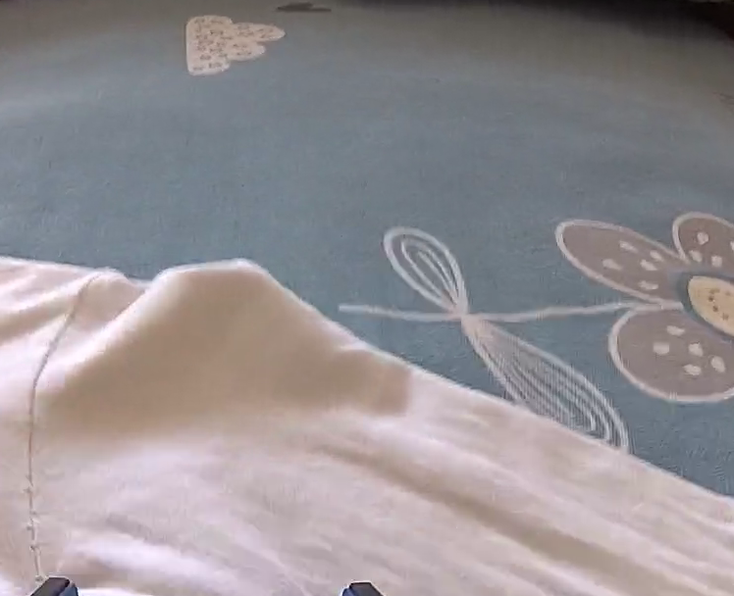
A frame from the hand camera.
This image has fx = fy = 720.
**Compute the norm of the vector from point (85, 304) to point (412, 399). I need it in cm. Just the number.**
10.9

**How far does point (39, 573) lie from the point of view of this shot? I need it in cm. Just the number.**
14.8

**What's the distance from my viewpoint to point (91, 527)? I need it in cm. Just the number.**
16.3

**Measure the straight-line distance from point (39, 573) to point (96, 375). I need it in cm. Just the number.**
6.6

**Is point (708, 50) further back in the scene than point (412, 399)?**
yep

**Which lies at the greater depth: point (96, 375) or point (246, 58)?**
point (246, 58)

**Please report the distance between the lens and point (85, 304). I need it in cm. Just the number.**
22.6

